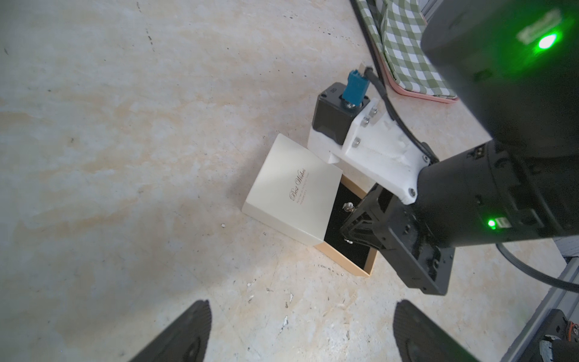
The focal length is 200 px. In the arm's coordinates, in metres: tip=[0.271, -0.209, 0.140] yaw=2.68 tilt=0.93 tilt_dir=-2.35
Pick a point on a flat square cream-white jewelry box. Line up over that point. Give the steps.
Flat square cream-white jewelry box: pixel (291, 194)
Going straight down, the gripper lands at: (249, 294)
Error right in the picture ≈ 0.030 m
Error up in the picture ≈ 0.091 m
Picture right, in the arm's axes = (cos(yaw), sin(yaw)) = (cos(2.68), sin(2.68)) = (-0.895, 0.445)
Picture up, in the arm's axes = (-sin(yaw), cos(yaw)) = (-0.445, -0.895)
Move = error right × picture right + error up × picture up = 0.030 × (-0.895, 0.445) + 0.091 × (-0.445, -0.895) = (-0.067, -0.068) m
New position = tip + move = (0.271, -0.209) + (-0.067, -0.068) = (0.204, -0.277) m
Distance to move = √((-0.067)² + (-0.068)²) = 0.095 m
Lined up to begin with (within 0.02 m)? 0.095 ≥ 0.02, so no
